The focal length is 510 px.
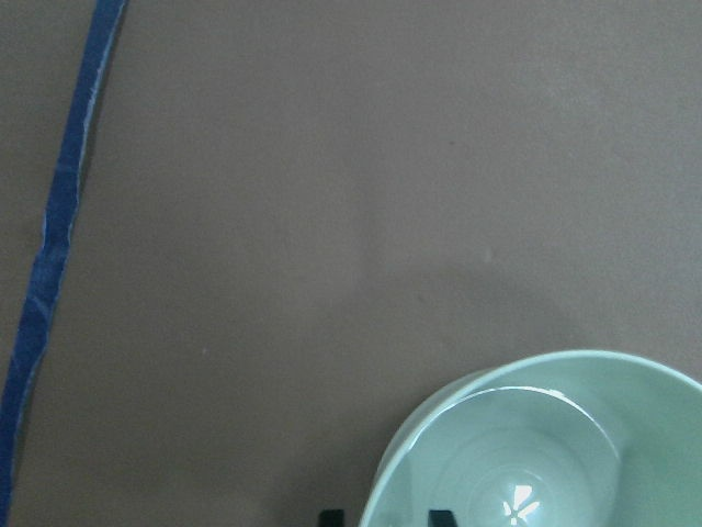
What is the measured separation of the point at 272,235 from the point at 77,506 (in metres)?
0.105

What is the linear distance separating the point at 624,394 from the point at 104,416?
0.167 metres

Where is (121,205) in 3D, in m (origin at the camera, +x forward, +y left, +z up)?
(0.165, 0.075, 0.020)

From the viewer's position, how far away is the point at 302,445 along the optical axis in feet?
0.550

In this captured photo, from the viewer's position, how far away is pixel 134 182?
0.166 m

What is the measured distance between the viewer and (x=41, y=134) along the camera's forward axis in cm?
16.4

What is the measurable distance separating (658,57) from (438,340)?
0.433 ft

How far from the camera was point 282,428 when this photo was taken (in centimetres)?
16.7

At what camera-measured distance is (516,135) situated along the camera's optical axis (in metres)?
0.180

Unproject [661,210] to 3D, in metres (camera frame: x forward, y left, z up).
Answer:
(0.184, -0.112, 0.020)

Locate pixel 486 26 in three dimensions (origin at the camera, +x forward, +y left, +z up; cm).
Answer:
(18.0, -4.8, 8.5)

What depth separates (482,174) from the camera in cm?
17.8

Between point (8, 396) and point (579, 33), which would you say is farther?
point (579, 33)

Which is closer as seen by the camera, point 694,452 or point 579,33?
point 694,452

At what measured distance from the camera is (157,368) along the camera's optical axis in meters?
0.164

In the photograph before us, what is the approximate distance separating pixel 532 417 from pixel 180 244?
13.0cm

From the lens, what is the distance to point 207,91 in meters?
0.170

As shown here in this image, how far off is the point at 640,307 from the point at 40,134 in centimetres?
21.2

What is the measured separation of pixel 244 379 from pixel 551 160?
0.426 feet

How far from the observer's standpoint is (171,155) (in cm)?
16.8
